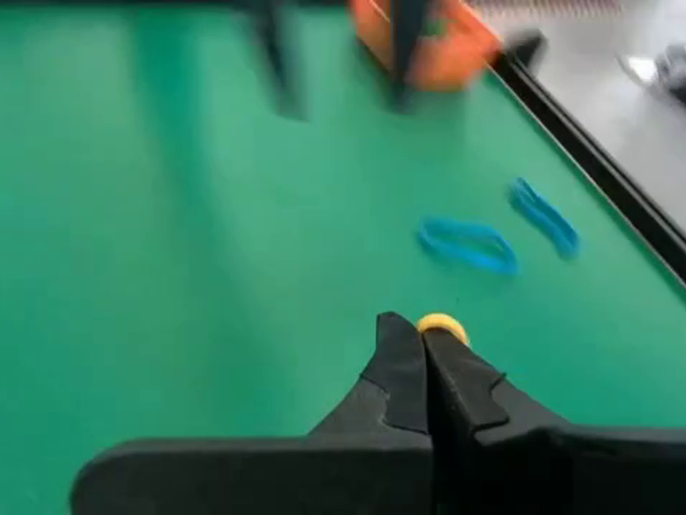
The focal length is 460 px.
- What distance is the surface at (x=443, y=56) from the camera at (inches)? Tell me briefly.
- Depth: 17.8 inches.
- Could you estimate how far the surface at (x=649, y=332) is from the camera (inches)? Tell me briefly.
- That's 13.0 inches.
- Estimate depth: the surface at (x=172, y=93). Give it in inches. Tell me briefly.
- Estimated at 16.7 inches.
